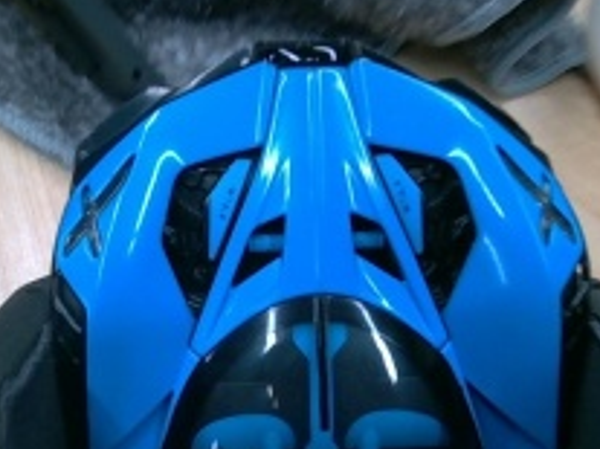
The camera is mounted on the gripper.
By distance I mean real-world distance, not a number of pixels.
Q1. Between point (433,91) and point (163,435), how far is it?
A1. ~5 centimetres

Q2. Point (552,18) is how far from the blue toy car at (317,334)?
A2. ~17 centimetres

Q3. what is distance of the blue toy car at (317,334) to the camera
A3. ~7 centimetres

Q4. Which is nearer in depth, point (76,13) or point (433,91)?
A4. point (433,91)

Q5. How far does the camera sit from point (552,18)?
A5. ~21 centimetres

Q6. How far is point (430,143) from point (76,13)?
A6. ~12 centimetres

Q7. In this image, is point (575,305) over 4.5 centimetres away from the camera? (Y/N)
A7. Y

